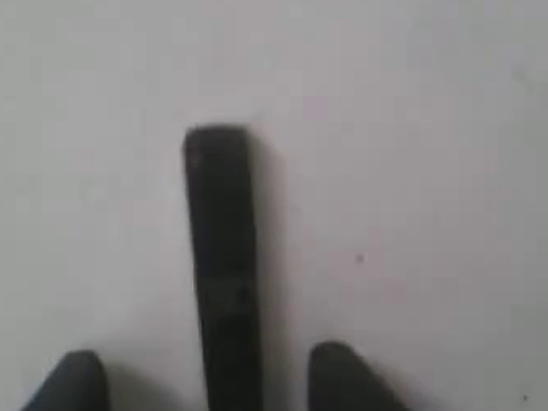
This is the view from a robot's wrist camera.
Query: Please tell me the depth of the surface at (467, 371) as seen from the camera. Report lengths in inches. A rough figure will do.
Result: Looks like 5 inches.
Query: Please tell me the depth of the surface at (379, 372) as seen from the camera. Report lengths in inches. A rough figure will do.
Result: Looks like 5 inches.
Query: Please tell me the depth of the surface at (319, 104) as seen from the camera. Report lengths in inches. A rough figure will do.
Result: Looks like 5 inches.
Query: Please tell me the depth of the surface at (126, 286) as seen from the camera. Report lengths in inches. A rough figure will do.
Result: Looks like 5 inches.
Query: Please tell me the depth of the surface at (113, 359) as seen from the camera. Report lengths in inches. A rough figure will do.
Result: Looks like 5 inches.
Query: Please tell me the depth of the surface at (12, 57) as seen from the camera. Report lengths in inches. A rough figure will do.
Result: Looks like 5 inches.
